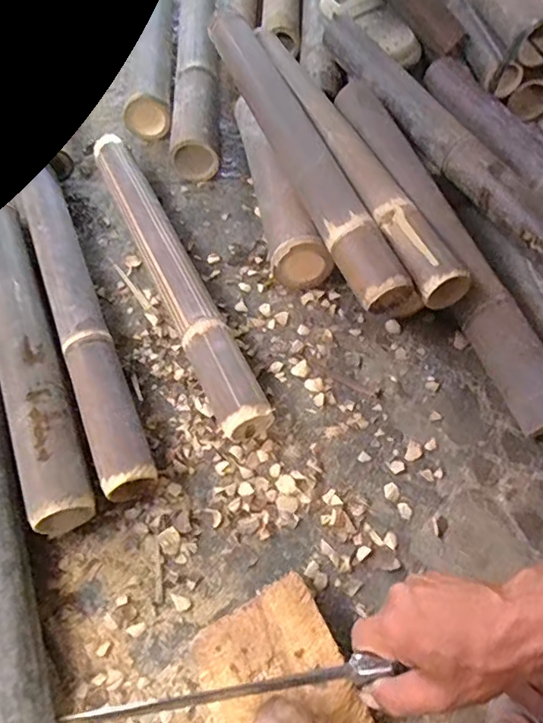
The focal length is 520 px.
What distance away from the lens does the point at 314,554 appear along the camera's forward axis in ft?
1.743

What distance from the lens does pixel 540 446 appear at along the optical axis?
58.4cm

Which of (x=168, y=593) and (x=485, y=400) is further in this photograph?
(x=485, y=400)

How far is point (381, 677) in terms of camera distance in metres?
0.382

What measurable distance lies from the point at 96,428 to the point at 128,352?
0.438 feet

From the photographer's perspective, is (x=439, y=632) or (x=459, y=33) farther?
(x=459, y=33)

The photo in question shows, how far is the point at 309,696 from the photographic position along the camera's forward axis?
0.431 m

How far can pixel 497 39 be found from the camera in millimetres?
769

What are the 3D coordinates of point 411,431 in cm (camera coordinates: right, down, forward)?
(16.0, 7.9, 59.5)

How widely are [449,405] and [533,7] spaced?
1.956 feet

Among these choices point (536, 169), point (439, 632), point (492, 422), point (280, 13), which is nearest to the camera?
point (439, 632)

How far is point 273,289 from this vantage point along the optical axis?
697 millimetres

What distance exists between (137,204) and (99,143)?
17.6 centimetres

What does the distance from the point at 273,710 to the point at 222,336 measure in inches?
13.94

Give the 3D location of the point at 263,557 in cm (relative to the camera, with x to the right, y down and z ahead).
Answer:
(-0.8, 19.6, 52.8)

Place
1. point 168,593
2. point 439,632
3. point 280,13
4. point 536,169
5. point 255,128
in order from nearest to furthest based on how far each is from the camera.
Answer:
point 439,632 < point 168,593 < point 536,169 < point 255,128 < point 280,13

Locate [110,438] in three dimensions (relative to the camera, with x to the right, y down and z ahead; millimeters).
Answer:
(-164, 78, 533)

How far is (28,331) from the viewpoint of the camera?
58.8 cm

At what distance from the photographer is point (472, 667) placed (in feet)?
1.105

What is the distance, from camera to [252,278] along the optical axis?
71.2 cm

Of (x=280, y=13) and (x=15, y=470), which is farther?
(x=280, y=13)

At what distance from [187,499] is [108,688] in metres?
0.175

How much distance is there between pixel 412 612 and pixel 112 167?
2.225 ft
